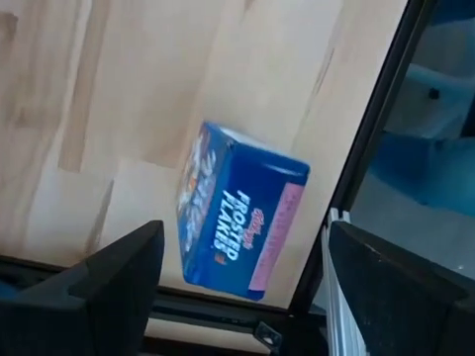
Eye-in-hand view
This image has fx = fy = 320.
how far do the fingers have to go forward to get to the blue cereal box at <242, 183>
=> 1.5 in.
